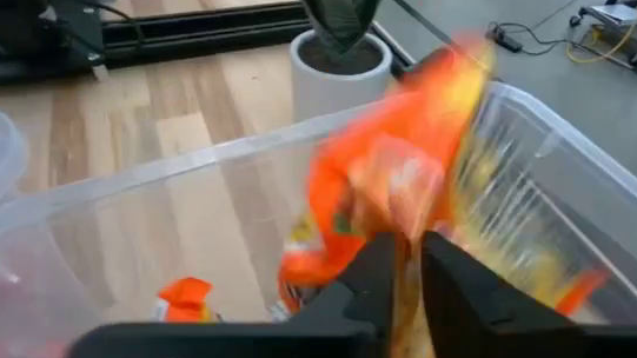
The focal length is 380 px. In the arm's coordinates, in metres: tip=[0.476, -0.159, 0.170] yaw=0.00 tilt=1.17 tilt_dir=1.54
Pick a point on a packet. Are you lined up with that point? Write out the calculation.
Packet: pixel (395, 174)
Going straight down, the gripper lands at: (406, 248)
Error right in the image: about -0.005 m
Error up in the image: about 0.017 m
Image right, in the arm's axes = (cos(yaw), sin(yaw)) = (cos(0.00), sin(0.00)) = (1.000, 0.000)
Image up, in the arm's axes = (-sin(yaw), cos(yaw)) = (0.000, 1.000)
Move = error right * image right + error up * image up = -0.005 * (1.000, 0.000) + 0.017 * (0.000, 1.000) = (-0.005, 0.017) m
New position = tip + move = (0.476, -0.159) + (-0.005, 0.017) = (0.471, -0.142) m
Distance to move = sqrt((-0.005)^2 + 0.017^2) = 0.018 m
Lined up (within 0.02 m)? 0.018 < 0.02, so yes
